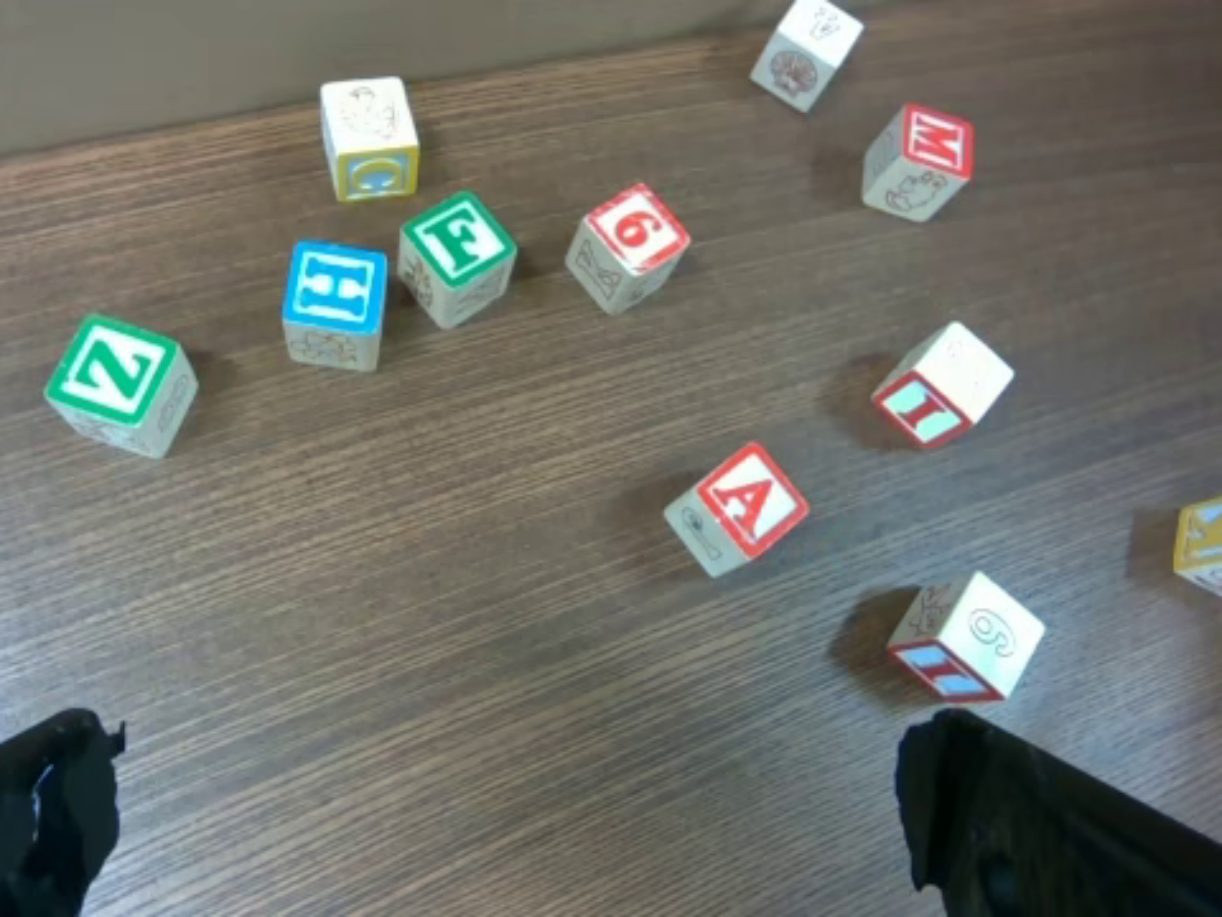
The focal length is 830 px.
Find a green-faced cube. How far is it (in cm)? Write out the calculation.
Location: (456, 250)
Opposite edges: (426, 214), (487, 305)
Apparent size = √((487 − 426)² + (305 − 214)²) = 110 px
Real size ≈ 3.8 cm
Distance from the camera = focal length × real size / apparent size = 830 × 3.8 / 110 = 28.7 cm
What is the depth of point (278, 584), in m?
0.26
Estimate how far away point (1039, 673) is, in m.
0.30
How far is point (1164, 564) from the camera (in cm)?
32.0
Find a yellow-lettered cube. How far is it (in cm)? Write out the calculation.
Location: (372, 141)
Opposite edges: (364, 79), (377, 198)
Apparent size = √((377 − 364)² + (198 − 79)²) = 120 px
Real size ≈ 4.1 cm
Distance from the camera = focal length × real size / apparent size = 830 × 4.1 / 120 = 28.4 cm
